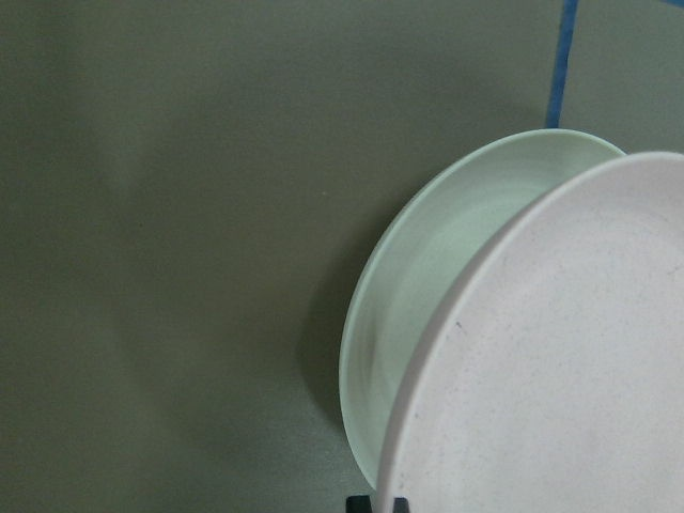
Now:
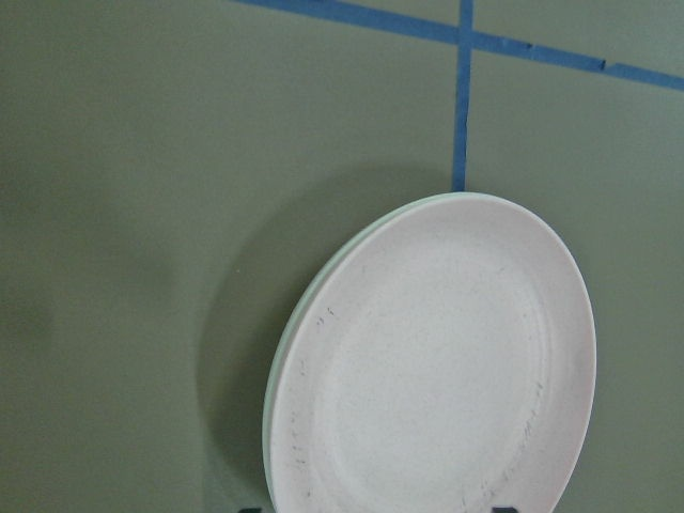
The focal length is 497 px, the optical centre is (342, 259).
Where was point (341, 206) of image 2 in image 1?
[433, 135]
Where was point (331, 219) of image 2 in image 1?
[423, 148]
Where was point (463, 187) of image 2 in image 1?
[557, 126]
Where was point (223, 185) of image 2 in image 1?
[321, 102]
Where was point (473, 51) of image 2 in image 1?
out of view
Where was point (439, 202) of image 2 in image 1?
[540, 134]
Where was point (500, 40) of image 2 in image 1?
out of view
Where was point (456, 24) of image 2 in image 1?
out of view
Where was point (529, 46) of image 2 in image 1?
out of view
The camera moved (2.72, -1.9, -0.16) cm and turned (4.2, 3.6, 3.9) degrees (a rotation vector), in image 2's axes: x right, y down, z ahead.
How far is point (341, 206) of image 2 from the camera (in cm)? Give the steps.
Same point in image 1: (433, 135)
Lens distortion: small
With the camera's turn undone = (433, 135) rotated by (-4.2, -3.6, -3.9) degrees = (393, 169)
Parallax in x = 393 - 341 = 52 px
Pixels from centre = 393 - 342 = 51 px
Depth = (focal length * move right - pixels from centre * move ahead) / parallax = (497 * 2.72 - 51 * (-0.16)) / 52 = (1351.84 - (-8.16)) / 52 = 1360 / 52 = 26.2 cm
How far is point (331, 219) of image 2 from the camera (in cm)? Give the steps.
Same point in image 1: (423, 148)
Lens distortion: small
With the camera's turn undone = (423, 148) rotated by (-4.2, -3.6, -3.9) degrees = (384, 182)
Parallax in x = 384 - 331 = 53 px
Pixels from centre = 384 - 342 = 42 px
Depth = (focal length * move right - pixels from centre * move ahead) / parallax = (497 * 2.72 - 42 * (-0.16)) / 53 = (1351.84 - (-6.72)) / 53 = 1358.56 / 53 = 25.6 cm
